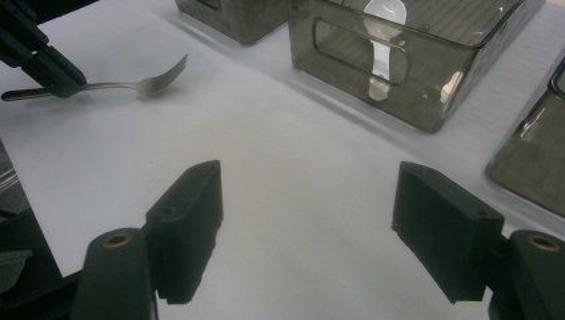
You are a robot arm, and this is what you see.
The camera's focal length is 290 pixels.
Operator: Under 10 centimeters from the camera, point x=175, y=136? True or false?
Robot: False
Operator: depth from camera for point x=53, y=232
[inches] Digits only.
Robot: 8.2
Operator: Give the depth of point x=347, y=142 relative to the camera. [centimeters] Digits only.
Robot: 22.9
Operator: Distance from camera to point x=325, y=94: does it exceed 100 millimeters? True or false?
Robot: True
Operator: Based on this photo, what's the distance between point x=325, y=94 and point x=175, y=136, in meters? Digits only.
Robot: 0.139
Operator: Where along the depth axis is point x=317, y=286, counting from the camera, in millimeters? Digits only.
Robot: 169
